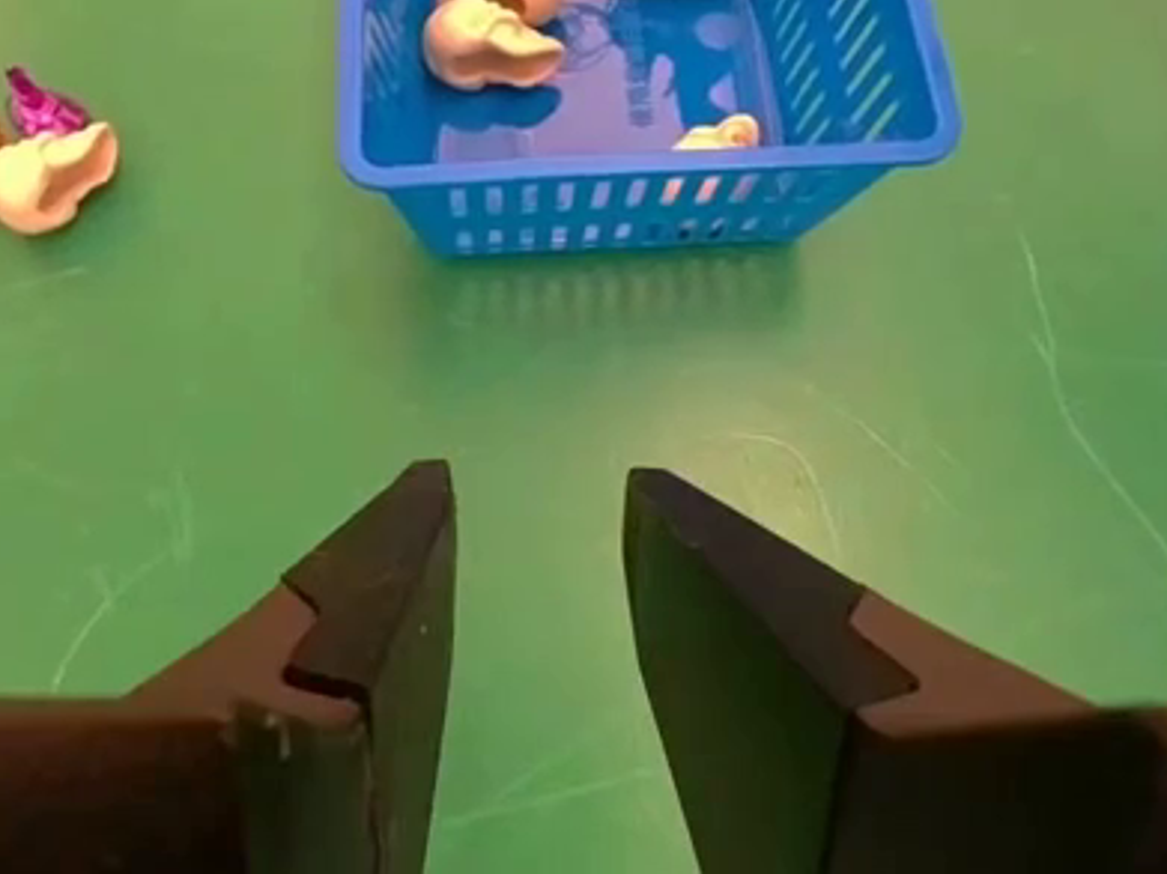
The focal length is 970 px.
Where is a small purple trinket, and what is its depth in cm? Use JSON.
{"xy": [46, 111], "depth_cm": 25.1}
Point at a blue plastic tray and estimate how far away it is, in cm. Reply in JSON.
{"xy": [517, 171], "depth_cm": 18.1}
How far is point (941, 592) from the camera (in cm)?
19.7
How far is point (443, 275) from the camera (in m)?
0.235
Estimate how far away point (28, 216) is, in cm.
23.7
